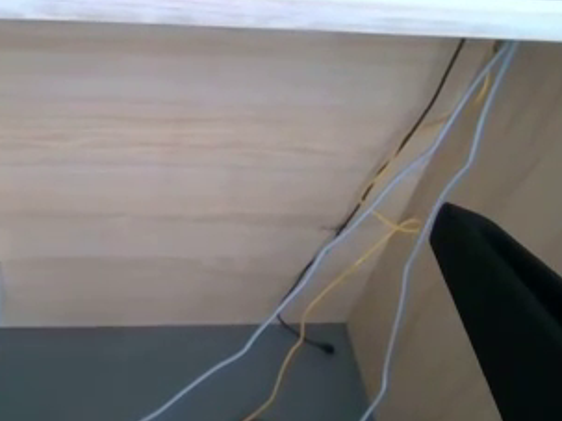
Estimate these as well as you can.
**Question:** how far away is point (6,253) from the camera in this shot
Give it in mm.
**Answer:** 982 millimeters

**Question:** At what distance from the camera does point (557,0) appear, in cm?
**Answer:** 28.5 centimeters

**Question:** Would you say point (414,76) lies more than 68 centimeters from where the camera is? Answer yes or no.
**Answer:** yes

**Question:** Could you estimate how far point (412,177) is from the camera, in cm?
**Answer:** 104.4 centimeters

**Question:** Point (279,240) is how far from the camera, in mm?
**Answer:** 1105 millimeters

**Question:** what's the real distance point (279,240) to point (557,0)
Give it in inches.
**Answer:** 33.0 inches

